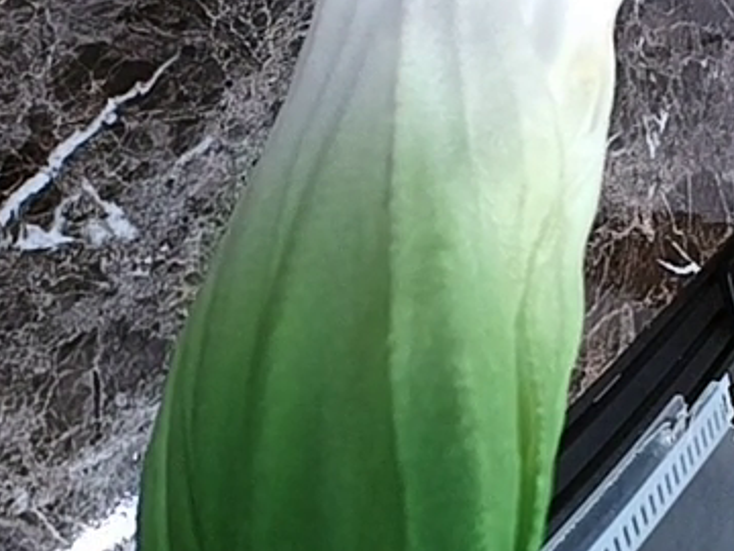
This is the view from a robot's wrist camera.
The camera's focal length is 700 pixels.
**Who's farther from the camera here, the surface at (692, 476) or the bok choy @ (410, 372)? Format: JSON**
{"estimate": "surface at (692, 476)"}

**the surface at (105, 464) or the surface at (569, 215) nearer to camera
Format: JSON**
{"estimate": "surface at (569, 215)"}

**So how far is the surface at (522, 354) from the bok choy @ (410, 372) (centimetres)? Format: JSON**
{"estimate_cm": 1.3}

